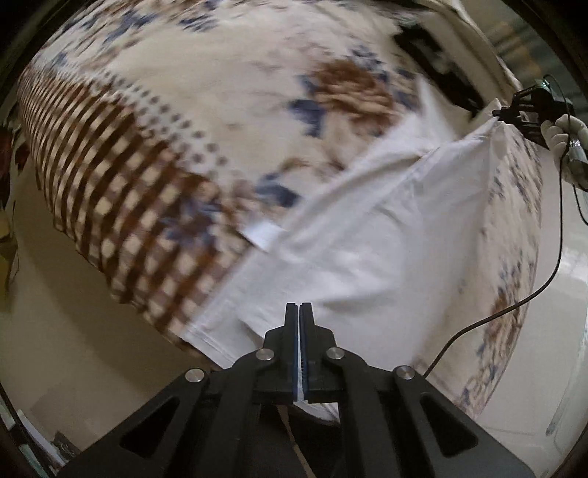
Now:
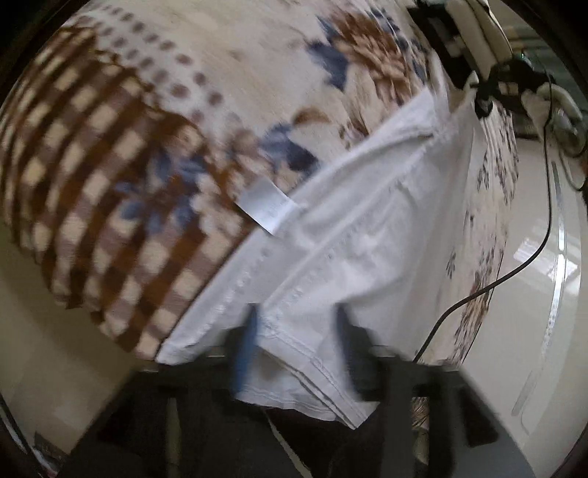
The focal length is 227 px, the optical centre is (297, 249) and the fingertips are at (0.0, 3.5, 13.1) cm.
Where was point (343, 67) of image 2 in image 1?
[321, 116]
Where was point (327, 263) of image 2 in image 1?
[310, 273]
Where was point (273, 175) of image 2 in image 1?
[267, 211]
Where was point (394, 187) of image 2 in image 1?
[373, 210]
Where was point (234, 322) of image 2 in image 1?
[238, 314]
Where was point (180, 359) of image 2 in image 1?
[199, 339]
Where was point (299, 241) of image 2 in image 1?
[286, 256]
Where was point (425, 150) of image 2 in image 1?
[411, 172]
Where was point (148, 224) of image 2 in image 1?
[182, 243]
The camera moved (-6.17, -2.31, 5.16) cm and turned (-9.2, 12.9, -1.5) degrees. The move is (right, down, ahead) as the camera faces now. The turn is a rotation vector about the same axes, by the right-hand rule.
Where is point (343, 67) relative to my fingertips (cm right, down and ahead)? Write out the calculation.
In image 1: (321, 116)
Lens distortion: too large to triangulate
Depth ≈ 15.9 cm
Right of the camera ≈ 4.4 cm
Down from the camera ≈ -17.2 cm
Offset = (right, down, depth) - fingertips = (4.4, -17.2, 15.9) - (0.0, 3.5, 13.1) = (4.4, -20.7, 2.8) cm
Between the fingers? no
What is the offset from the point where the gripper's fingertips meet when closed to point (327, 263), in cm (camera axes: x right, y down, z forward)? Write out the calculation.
In image 1: (310, 273)
Lens distortion: small
Corrected for the turn = (310, 273) rotated by (9.2, -12.9, 1.5) degrees = (258, 236)
Parallax in x = 258 - 327 = -69 px
Pixels from centre = 258 - 297 = -39 px
Depth = (focal length · move right - pixels from centre · move ahead) / parallax = (227 · (-6.17) - (-39) · 5.16) / (-69) = (-1400.59 - (-201.24)) / (-69) = -1199.35 / (-69) = 17.4 cm
Right of the camera = (x - centre x) · depth / focal length = (327 - 297) · 17.4 / 227 = 2.3 cm
Down from the camera = (y - centre y) · depth / focal length = (263 - 249) · 17.4 / 227 = 1.1 cm
Offset = (right, down, depth) - fingertips = (2.3, 1.1, 17.4) - (0.0, 3.5, 13.1) = (2.3, -2.4, 4.3) cm
Between the fingers? no
